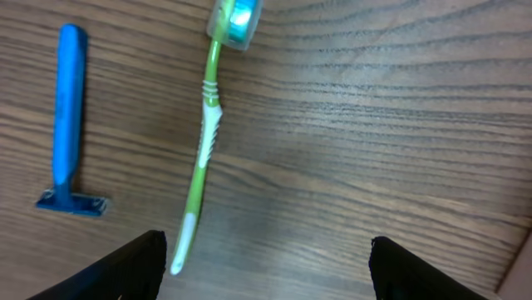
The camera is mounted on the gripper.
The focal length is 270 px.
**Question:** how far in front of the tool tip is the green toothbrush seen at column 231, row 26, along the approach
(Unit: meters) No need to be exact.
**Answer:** 0.09

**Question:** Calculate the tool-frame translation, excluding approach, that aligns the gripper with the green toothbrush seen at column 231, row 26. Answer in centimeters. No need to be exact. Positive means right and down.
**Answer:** (-2, -7)

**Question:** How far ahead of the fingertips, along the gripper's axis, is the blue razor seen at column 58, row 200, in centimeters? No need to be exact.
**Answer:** 6

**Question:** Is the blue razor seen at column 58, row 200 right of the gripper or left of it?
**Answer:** left

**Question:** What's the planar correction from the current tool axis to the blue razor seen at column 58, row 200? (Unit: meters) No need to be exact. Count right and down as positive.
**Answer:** (-0.13, 0.03)

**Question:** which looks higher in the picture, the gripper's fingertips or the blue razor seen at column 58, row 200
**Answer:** the blue razor seen at column 58, row 200

